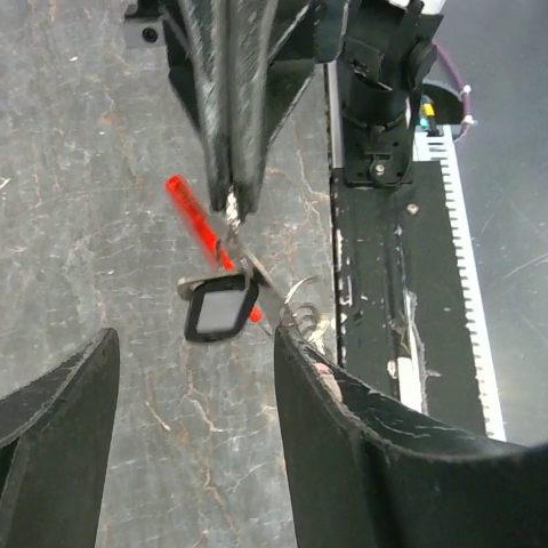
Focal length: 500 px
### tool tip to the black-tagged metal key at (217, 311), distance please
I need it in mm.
The distance separating the black-tagged metal key at (217, 311) from the fingertips is 11 mm.

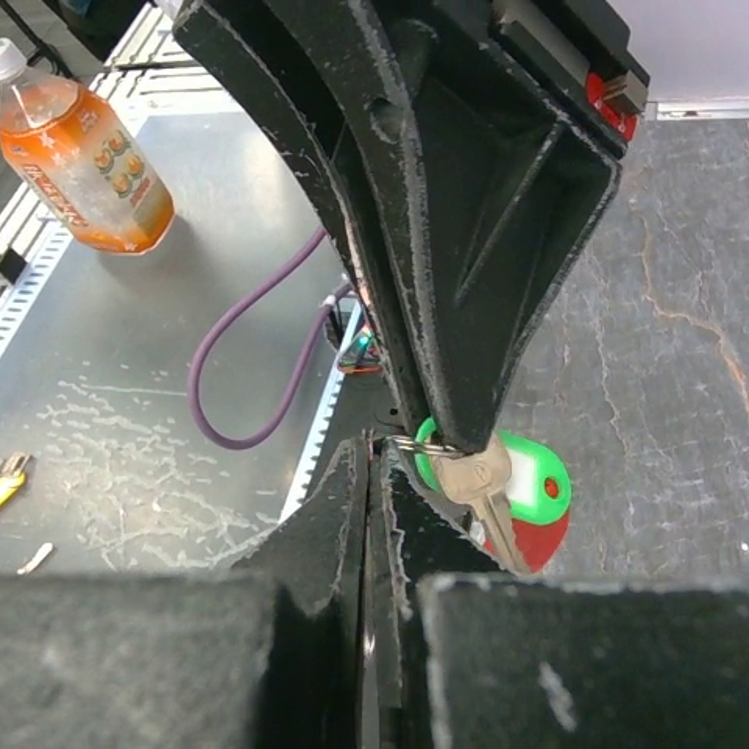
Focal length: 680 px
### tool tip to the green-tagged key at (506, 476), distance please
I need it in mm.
The distance separating the green-tagged key at (506, 476) from the fingertips is 46 mm.

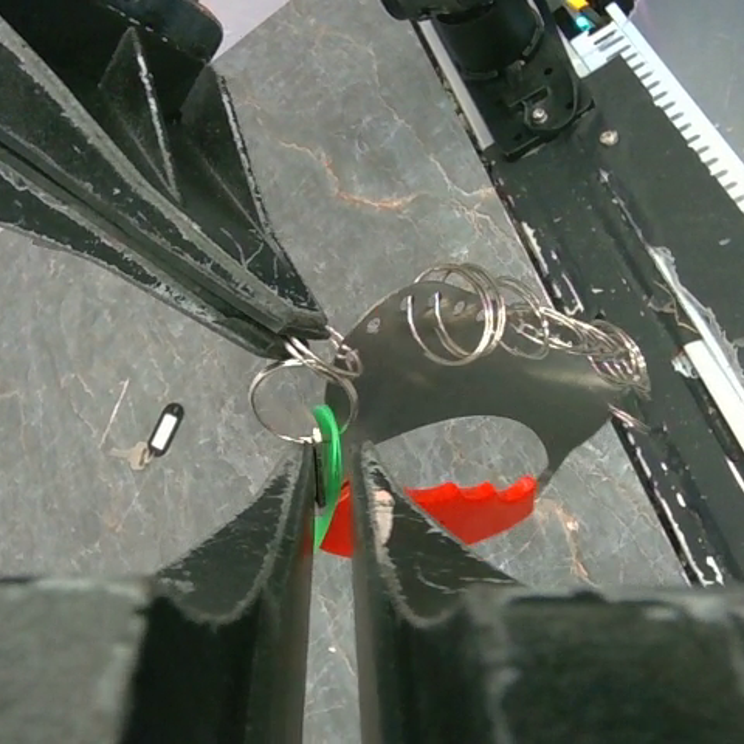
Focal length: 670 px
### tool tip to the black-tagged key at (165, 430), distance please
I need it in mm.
The distance separating the black-tagged key at (165, 430) from the fingertips is 448 mm.

